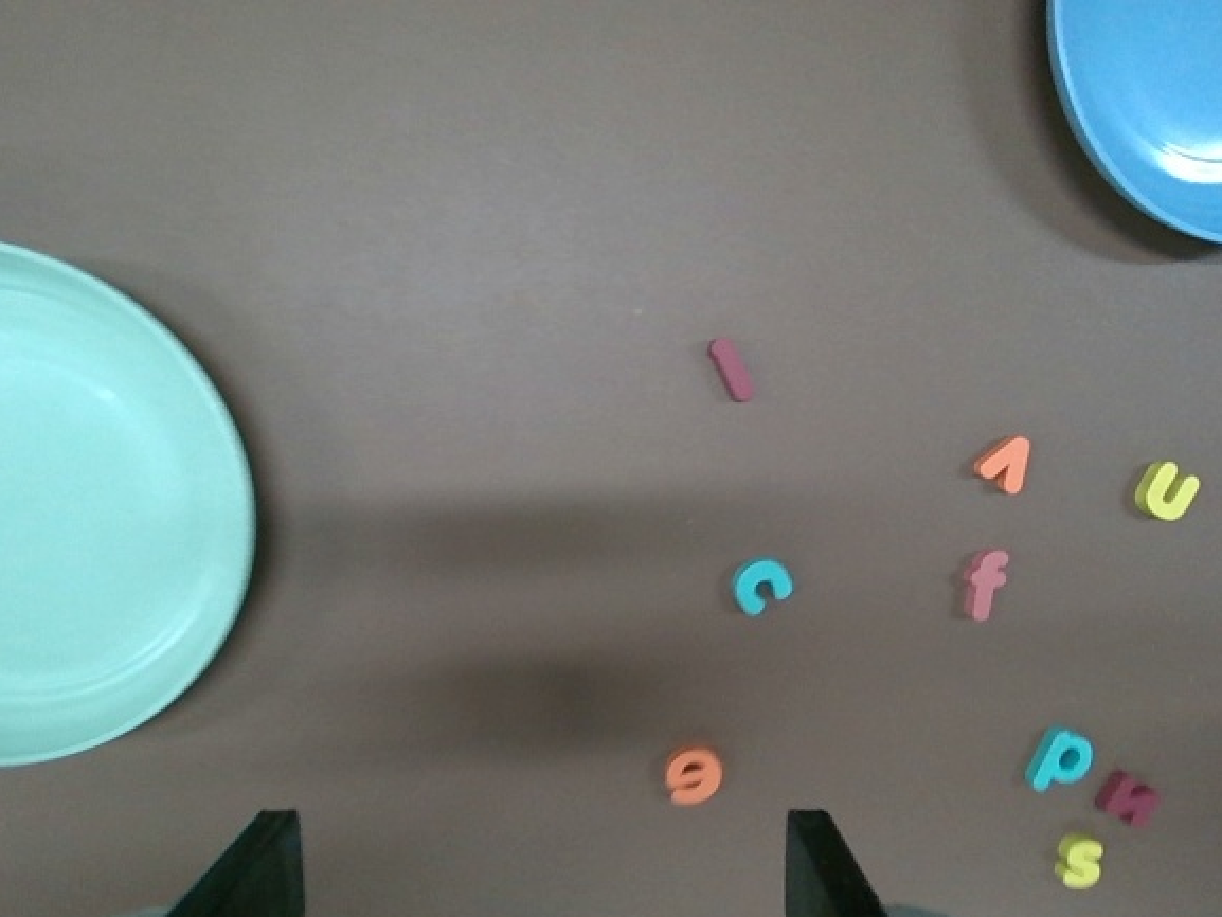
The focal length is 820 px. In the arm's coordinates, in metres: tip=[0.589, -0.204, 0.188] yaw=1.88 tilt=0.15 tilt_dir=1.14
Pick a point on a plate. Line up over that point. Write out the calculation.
Plate: pixel (85, 519)
Where the gripper would land: (524, 578)
Offset right in the image: about -0.172 m
Offset up in the image: about 0.034 m
Image right, in the arm's axes = (cos(yaw), sin(yaw)) = (cos(1.88), sin(1.88)) = (-0.304, 0.953)
Image up, in the arm's axes = (-sin(yaw), cos(yaw)) = (-0.953, -0.304)
Move = offset right * image right + offset up * image up = -0.172 * (-0.304, 0.953) + 0.034 * (-0.953, -0.304) = (0.020, -0.174) m
New position = tip + move = (0.589, -0.204) + (0.020, -0.174) = (0.609, -0.378) m
Distance to move = sqrt(0.020^2 + (-0.174)^2) = 0.175 m
Lined up before moving (within 0.02 m)? 0.175 >= 0.02, so no
